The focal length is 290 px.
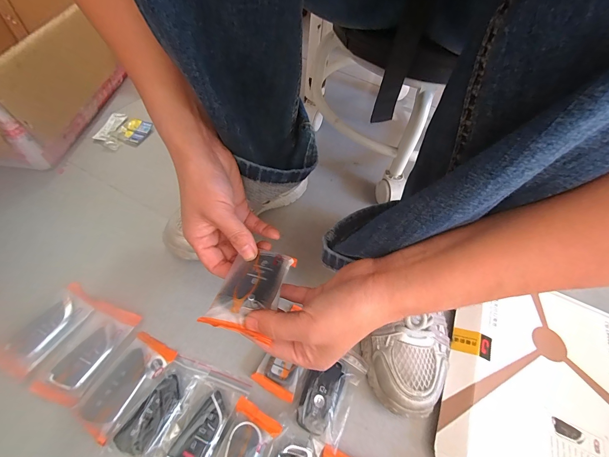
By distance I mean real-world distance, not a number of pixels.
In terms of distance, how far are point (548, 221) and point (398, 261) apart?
0.089 metres

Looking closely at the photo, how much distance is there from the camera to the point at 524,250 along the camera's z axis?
16.7cm

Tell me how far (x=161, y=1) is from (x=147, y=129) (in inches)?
17.14

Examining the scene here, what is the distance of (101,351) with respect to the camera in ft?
1.057

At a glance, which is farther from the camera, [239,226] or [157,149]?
[157,149]

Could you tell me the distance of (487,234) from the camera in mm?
183

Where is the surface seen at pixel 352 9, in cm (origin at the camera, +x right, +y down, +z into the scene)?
(5.1, -23.1, 30.0)

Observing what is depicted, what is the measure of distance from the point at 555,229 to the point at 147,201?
19.67 inches

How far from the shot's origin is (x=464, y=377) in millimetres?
335

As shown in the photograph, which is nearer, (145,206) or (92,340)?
(92,340)

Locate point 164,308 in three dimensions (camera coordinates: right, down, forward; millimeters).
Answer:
(-178, 102, 365)

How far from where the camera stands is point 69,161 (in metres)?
0.487

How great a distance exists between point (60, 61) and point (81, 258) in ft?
1.038

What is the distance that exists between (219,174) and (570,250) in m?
0.242

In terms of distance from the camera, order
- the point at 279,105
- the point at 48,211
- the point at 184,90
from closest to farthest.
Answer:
the point at 184,90 < the point at 279,105 < the point at 48,211

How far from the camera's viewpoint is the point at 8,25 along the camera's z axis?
580 millimetres

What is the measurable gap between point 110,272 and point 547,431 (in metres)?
0.553

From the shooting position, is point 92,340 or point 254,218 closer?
point 254,218

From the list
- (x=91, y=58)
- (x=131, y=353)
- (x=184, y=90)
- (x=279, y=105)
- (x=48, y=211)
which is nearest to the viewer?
(x=184, y=90)

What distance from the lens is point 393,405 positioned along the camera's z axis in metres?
0.304

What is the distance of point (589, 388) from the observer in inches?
13.07

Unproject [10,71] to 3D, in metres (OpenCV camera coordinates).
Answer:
(-0.391, -0.208, 0.379)

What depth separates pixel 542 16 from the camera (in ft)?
0.381
